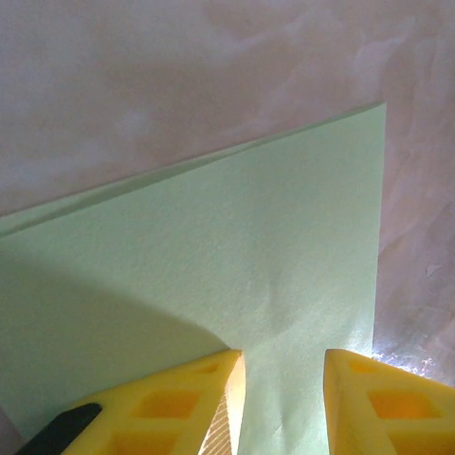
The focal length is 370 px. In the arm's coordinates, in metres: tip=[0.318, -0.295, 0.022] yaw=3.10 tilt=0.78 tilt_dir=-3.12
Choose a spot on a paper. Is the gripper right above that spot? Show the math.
Paper: at (245, 251)
Going straight down, the gripper lands at: (262, 351)
Gap right in the picture: about -0.005 m
Gap up in the picture: about 0.032 m
Picture right, in the arm's axes = (cos(yaw), sin(yaw)) = (cos(3.10), sin(3.10)) = (-0.999, 0.042)
Picture up, in the arm's axes = (-sin(yaw), cos(yaw)) = (-0.042, -0.999)
Move = gap right * picture right + gap up * picture up = -0.005 * (-0.999, 0.042) + 0.032 * (-0.042, -0.999) = (0.004, -0.032) m
New position = tip + move = (0.318, -0.295) + (0.004, -0.032) = (0.322, -0.327) m
Distance to move = sqrt(0.004^2 + (-0.032)^2) = 0.032 m
Lined up (within 0.02 m)? 0.032 >= 0.02, so no
